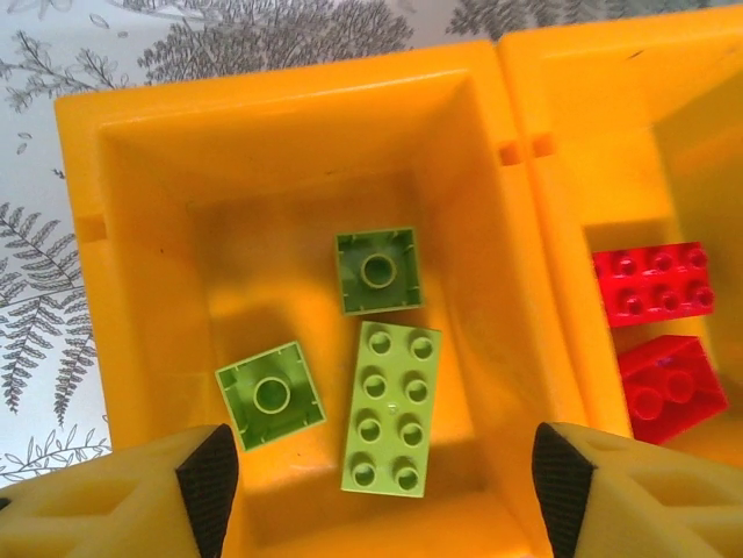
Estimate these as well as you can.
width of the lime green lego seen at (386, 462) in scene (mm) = 30
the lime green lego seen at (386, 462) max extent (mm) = 62
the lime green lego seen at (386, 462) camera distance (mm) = 168
